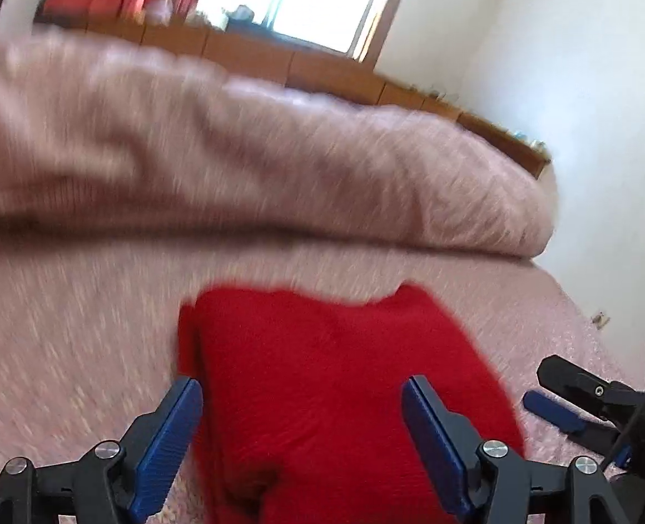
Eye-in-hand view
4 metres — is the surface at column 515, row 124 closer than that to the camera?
Yes
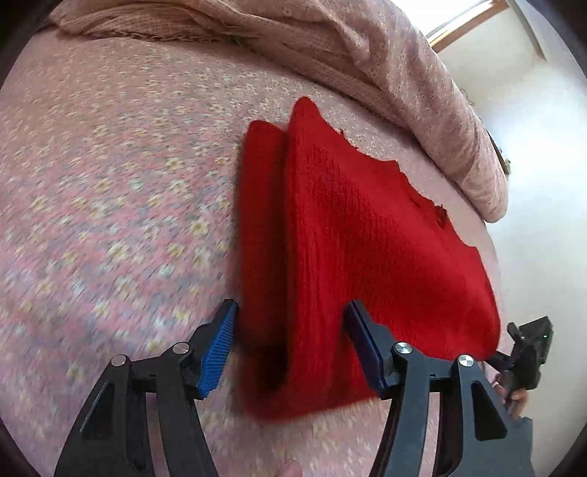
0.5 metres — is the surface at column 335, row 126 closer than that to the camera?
Yes
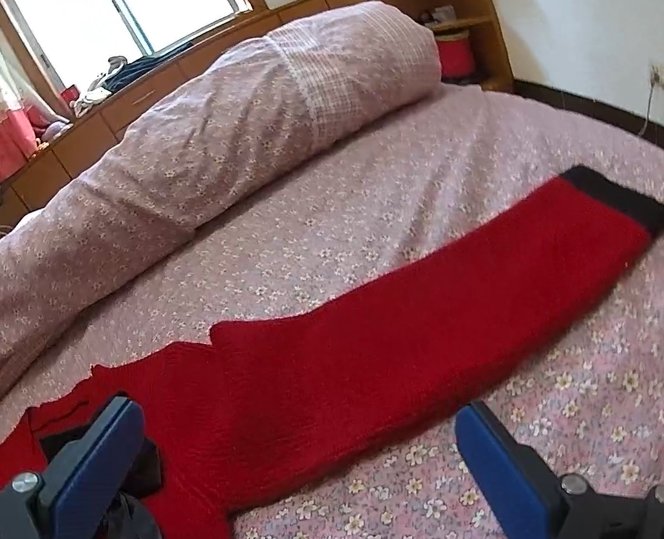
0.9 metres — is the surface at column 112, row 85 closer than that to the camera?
No
